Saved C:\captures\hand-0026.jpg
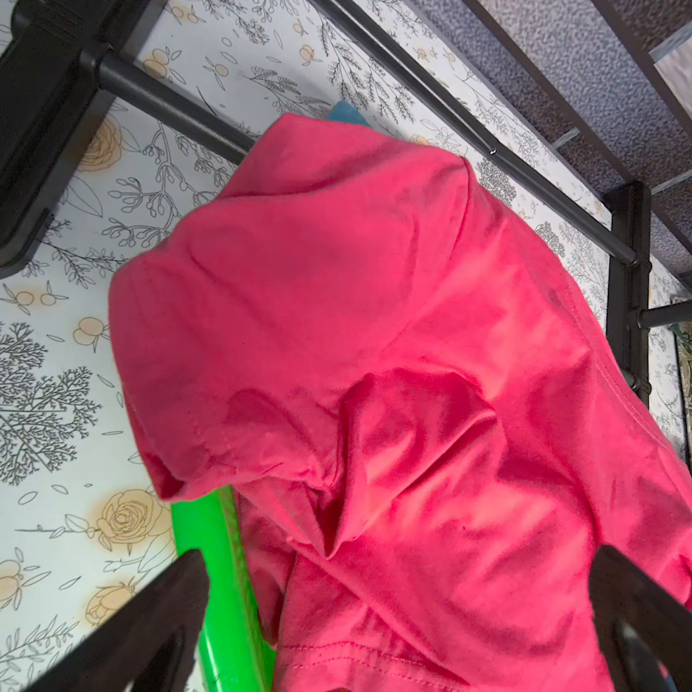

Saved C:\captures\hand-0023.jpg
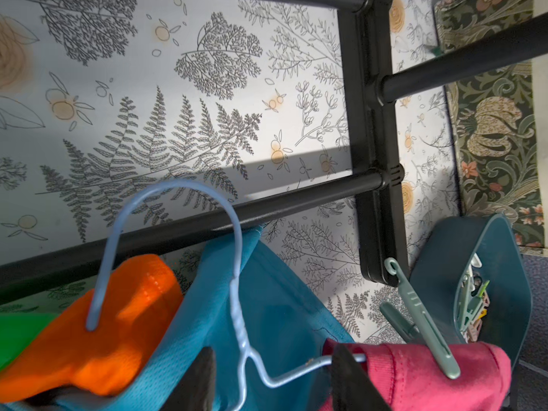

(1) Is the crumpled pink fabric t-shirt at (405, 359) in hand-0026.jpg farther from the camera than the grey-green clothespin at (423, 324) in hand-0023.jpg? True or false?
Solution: true
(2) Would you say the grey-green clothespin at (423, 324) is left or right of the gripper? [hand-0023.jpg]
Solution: right
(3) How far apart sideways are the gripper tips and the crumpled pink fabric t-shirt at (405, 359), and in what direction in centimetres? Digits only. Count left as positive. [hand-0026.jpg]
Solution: -0.6
